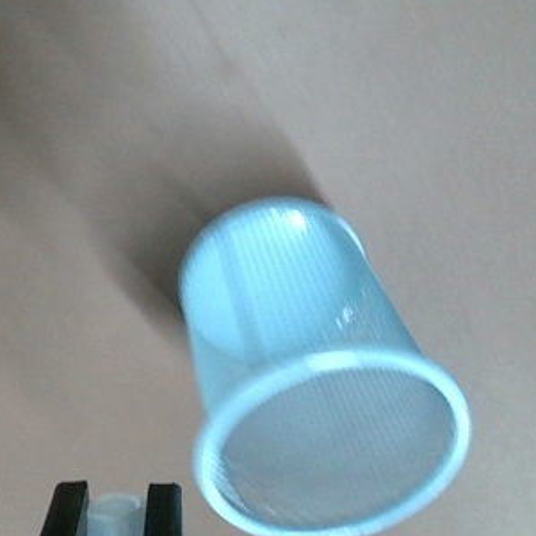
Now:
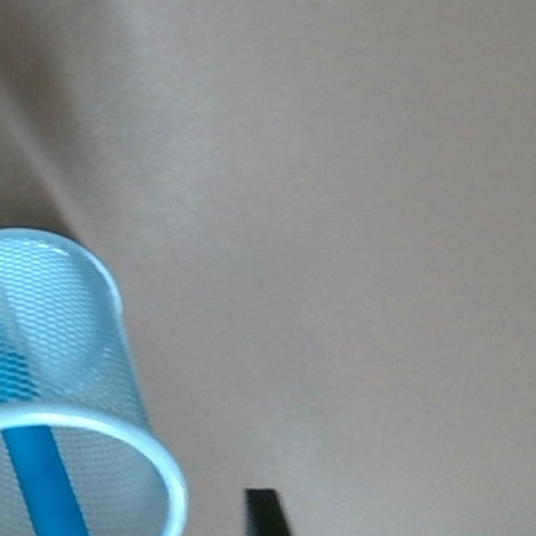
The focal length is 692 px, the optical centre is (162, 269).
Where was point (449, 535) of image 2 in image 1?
out of view
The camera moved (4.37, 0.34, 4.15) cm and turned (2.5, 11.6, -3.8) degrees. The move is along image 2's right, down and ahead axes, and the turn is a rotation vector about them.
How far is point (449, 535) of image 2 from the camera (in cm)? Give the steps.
Match in image 1: out of view, so can't triangulate
Depth by eye ~ 40.2 cm
